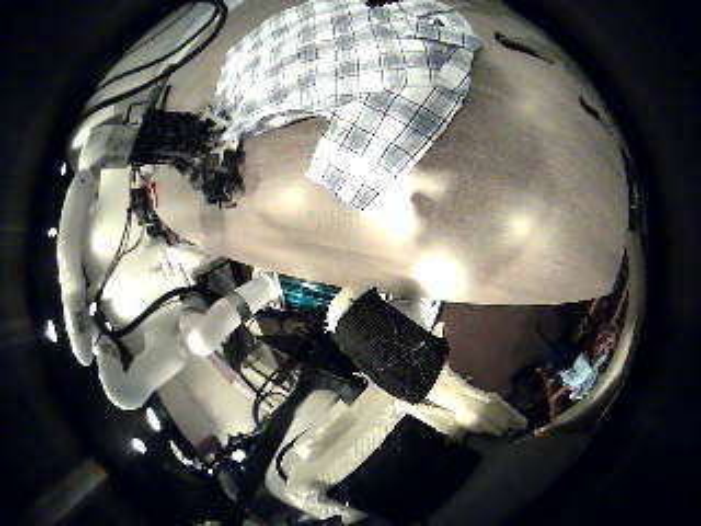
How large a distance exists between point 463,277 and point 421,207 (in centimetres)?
12.4

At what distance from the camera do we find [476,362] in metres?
1.100

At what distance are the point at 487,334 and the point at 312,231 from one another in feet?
4.966

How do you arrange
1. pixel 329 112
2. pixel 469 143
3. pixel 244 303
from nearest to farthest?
pixel 469 143 → pixel 329 112 → pixel 244 303

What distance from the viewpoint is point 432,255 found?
22.5 cm

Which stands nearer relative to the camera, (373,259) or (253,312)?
(373,259)

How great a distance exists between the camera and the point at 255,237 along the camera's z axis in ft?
1.183

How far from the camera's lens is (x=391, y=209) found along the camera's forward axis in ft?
0.733

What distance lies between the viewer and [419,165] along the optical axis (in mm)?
185

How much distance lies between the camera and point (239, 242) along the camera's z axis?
39.3cm

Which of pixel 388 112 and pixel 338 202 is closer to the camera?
pixel 388 112

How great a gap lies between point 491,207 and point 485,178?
3.8cm

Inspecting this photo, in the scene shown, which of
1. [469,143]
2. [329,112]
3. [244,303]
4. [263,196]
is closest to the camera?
[469,143]

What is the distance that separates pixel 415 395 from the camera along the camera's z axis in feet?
0.365

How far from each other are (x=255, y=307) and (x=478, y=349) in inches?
65.29

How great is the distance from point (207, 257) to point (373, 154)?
2040 millimetres

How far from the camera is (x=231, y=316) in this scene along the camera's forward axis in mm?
383

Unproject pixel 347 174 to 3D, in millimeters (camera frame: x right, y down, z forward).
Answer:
(3, -123, 224)

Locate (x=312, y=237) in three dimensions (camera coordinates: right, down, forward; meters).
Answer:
(-0.059, -0.038, 0.296)

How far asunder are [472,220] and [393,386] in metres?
0.218

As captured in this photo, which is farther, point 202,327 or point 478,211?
point 202,327

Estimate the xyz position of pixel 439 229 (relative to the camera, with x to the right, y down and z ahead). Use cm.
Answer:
(13.0, -4.1, 20.7)

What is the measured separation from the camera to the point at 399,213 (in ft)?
0.725
